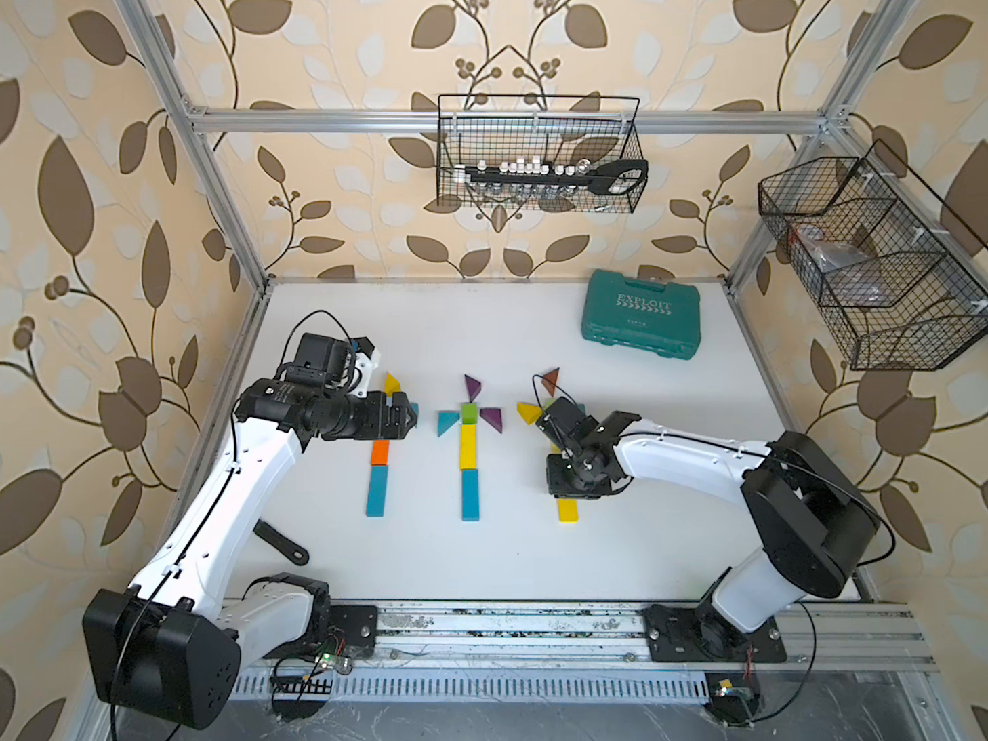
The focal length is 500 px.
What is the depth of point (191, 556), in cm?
42.1
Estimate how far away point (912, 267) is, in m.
0.73
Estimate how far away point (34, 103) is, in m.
0.63
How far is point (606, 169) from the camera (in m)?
0.82
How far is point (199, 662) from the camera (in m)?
0.39
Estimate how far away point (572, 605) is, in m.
0.78
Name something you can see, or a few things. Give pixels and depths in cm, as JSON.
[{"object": "orange long block", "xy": [381, 451], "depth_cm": 94.9}, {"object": "plastic bag in basket", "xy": [854, 276], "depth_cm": 71.3}, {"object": "green plastic tool case", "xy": [618, 310], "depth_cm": 110.9}, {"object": "socket rail with sockets", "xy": [615, 176], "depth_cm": 83.7}]
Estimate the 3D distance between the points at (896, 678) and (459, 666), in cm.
63.9
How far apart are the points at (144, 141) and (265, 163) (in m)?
0.22
